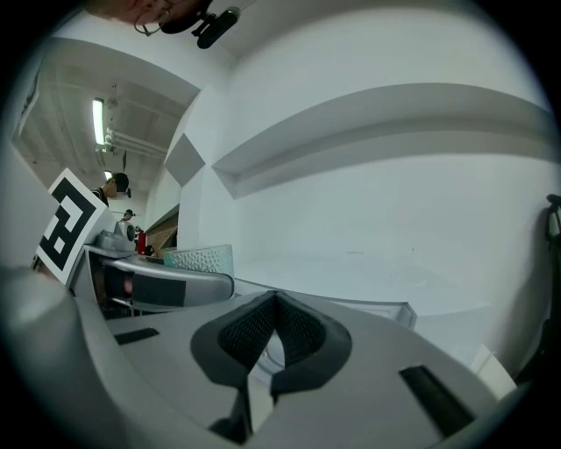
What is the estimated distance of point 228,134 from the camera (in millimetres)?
548

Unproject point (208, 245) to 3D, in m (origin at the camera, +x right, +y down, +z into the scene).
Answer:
(-0.351, 0.101, 0.589)

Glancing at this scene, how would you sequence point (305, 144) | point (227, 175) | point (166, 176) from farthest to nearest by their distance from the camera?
point (166, 176)
point (227, 175)
point (305, 144)

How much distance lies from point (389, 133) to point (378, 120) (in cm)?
6.3

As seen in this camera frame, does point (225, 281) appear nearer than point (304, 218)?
Yes

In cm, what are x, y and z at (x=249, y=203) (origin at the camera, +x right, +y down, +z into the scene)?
(-15.9, -10.7, 65.2)

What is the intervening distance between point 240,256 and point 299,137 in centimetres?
60.7

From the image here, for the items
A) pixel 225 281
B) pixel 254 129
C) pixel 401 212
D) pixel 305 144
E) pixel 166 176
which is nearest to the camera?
pixel 225 281

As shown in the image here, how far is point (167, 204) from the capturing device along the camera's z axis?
1272mm

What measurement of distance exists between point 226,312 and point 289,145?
597 mm

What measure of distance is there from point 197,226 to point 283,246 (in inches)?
16.55

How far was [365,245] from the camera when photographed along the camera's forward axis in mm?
362

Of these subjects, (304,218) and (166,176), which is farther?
(166,176)

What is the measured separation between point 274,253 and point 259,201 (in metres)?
0.251

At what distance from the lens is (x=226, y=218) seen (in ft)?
2.250

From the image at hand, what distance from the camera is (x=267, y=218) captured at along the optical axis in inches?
22.70

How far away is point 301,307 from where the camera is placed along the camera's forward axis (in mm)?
82

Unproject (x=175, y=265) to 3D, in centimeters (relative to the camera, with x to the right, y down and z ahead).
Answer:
(-9.4, 3.7, 9.7)

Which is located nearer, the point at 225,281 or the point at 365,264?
the point at 225,281

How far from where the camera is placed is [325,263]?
0.422m

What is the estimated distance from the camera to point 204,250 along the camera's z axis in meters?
0.109

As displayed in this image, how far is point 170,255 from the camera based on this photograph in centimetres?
9.6

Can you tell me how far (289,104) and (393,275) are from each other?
24.97 inches
